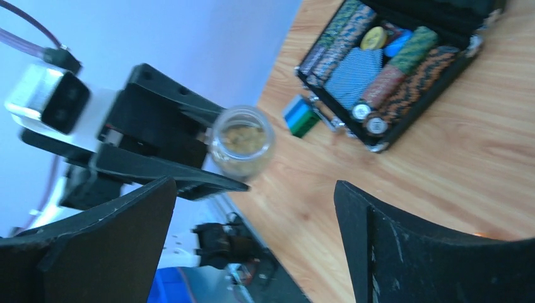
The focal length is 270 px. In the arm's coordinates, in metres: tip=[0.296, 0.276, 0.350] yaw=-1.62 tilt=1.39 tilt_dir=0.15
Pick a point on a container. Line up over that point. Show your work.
Container: pixel (242, 136)
Going straight down, the gripper lands at: (453, 232)
Gap right in the image ≈ -0.037 m
Gap up in the image ≈ 0.049 m
Image right, in the arm's axes = (cos(yaw), sin(yaw)) = (cos(-1.62), sin(-1.62)) = (-0.049, -0.999)
Image up, in the arm's axes = (-sin(yaw), cos(yaw)) = (0.999, -0.049)
Move = gap right × image right + gap up × image up = -0.037 × (-0.049, -0.999) + 0.049 × (0.999, -0.049) = (0.051, 0.035) m
New position = tip + move = (0.296, 0.276) + (0.051, 0.035) = (0.347, 0.311) m
Length of the move = √(0.051² + 0.035²) = 0.062 m
Already lined up (within 0.02 m)? 0.062 ≥ 0.02, so no
